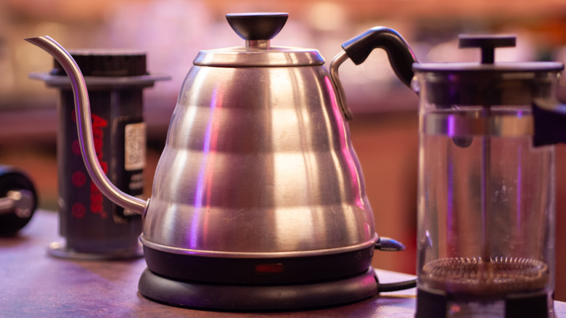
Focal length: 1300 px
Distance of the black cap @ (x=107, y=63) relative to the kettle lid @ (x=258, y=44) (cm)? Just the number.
19
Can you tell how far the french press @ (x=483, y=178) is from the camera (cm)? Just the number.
84
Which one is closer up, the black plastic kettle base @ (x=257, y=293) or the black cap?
black plastic kettle base
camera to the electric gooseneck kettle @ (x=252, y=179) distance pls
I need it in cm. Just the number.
88
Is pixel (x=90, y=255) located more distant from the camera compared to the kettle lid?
Yes
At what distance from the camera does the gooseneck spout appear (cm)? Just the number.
94
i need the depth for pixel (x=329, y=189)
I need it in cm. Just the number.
89
